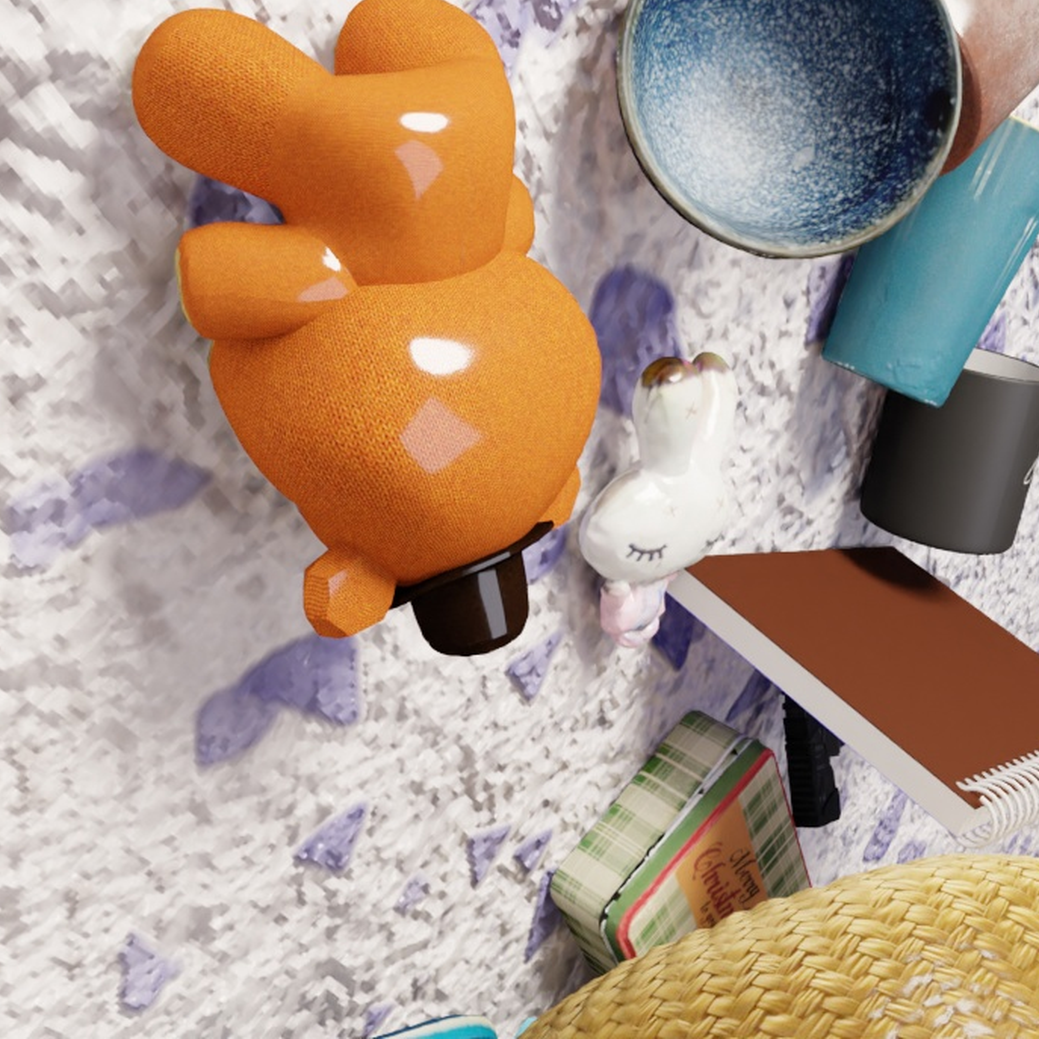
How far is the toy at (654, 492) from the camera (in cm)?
53.5
